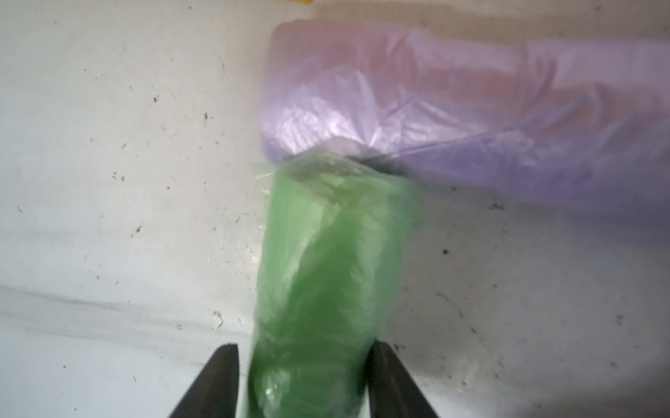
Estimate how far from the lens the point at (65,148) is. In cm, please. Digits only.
12.6
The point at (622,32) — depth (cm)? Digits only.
8.9
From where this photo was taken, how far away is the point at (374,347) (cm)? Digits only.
9.3
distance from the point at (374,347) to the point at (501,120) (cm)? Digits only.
6.4
